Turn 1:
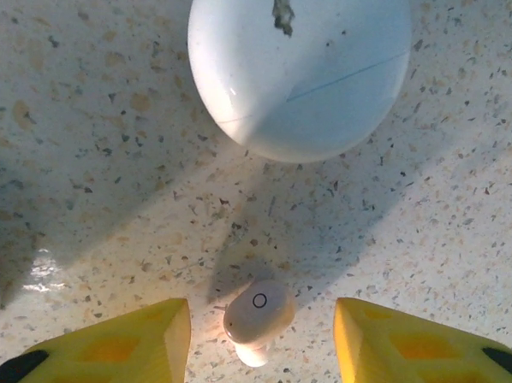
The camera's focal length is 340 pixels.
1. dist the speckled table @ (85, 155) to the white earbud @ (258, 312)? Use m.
~0.063 m
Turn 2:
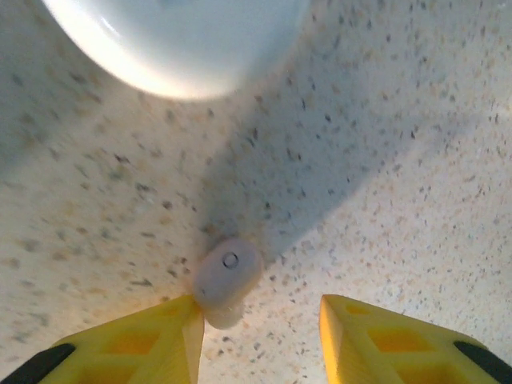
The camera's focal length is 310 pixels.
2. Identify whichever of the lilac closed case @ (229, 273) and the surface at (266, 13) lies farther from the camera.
the lilac closed case @ (229, 273)
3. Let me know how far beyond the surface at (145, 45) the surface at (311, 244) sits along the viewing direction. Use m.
~0.059 m
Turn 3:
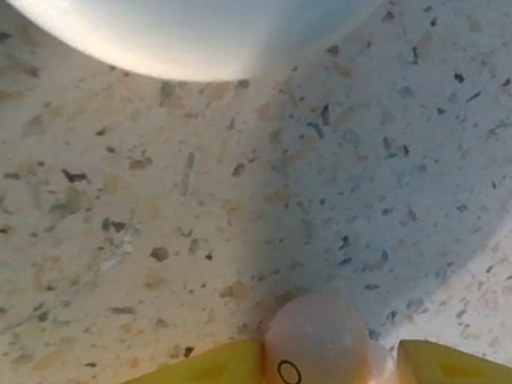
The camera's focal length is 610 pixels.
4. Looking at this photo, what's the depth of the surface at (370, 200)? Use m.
~0.094 m
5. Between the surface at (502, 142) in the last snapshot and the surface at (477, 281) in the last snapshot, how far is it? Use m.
~0.028 m
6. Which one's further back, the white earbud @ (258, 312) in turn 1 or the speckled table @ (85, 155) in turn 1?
the white earbud
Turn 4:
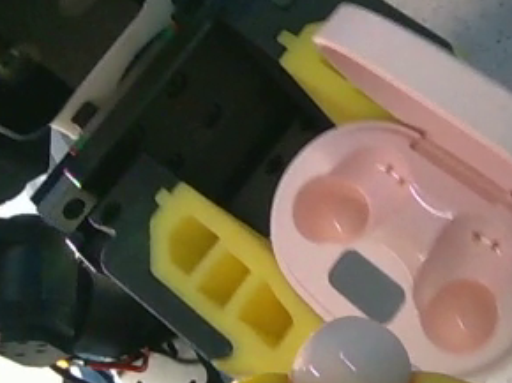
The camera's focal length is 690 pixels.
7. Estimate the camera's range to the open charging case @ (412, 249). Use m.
~0.128 m
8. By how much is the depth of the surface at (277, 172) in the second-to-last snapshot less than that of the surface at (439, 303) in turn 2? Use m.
0.082 m
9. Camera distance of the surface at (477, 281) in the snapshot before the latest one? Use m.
~0.113 m
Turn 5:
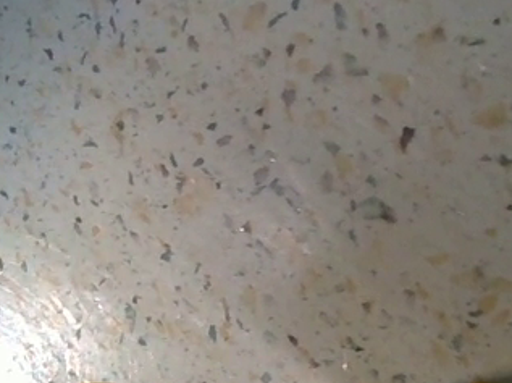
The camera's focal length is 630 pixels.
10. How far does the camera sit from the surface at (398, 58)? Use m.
~0.088 m
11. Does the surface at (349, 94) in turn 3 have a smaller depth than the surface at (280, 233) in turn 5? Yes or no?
yes
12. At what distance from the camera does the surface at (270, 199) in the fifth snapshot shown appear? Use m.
~0.105 m
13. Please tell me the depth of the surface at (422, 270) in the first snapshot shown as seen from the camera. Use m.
~0.123 m
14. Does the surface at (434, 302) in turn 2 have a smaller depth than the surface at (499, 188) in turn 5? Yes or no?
no
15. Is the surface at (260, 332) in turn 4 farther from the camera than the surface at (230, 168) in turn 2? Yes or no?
yes
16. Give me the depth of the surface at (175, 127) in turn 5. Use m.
~0.114 m
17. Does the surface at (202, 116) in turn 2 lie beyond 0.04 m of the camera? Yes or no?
yes
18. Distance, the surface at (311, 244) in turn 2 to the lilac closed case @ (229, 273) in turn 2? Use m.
~0.033 m
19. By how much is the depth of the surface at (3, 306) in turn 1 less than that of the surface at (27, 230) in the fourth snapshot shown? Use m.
0.387 m
